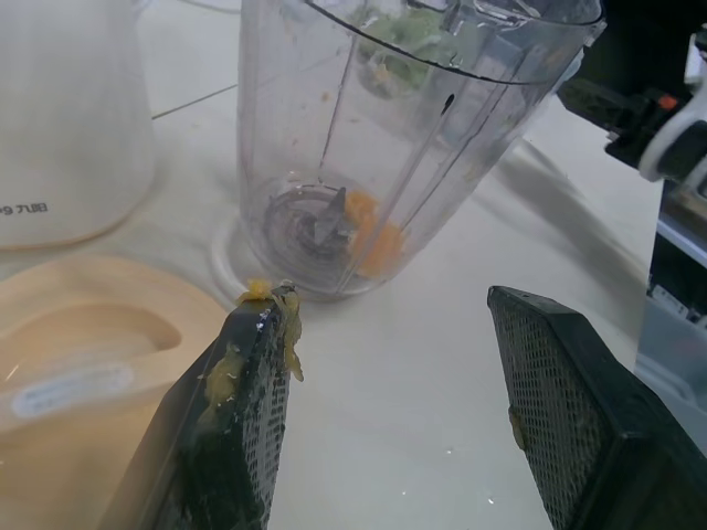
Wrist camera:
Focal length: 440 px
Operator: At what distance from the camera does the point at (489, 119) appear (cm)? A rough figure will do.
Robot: 14
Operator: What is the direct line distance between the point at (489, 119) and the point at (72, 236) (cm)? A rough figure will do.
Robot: 21
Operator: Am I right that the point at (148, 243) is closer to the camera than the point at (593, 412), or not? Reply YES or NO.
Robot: NO
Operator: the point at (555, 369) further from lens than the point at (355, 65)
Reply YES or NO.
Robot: NO
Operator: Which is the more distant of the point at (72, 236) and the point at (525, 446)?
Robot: point at (72, 236)
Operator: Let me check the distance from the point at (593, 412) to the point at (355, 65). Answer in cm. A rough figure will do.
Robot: 11
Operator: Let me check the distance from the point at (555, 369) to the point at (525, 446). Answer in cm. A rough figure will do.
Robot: 2
